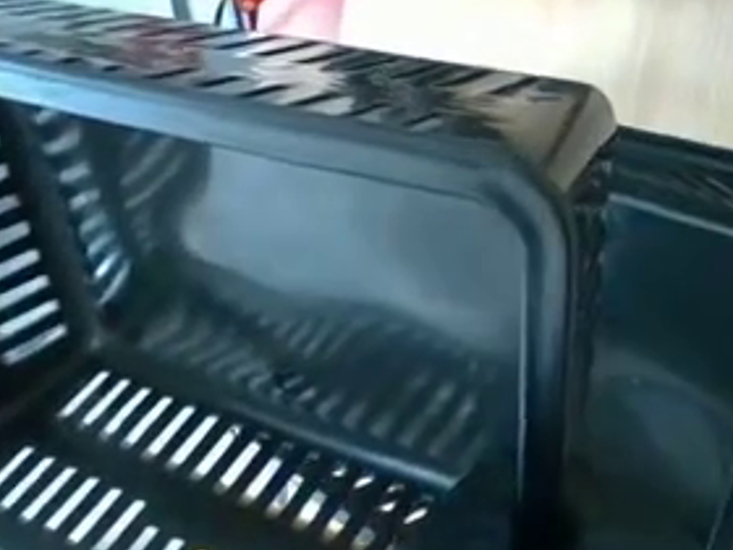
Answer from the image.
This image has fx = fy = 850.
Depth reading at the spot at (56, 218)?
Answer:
roughly 19.3 cm
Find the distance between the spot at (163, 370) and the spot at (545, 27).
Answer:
roughly 13.1 cm
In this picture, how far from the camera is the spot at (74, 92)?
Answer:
roughly 9.7 cm
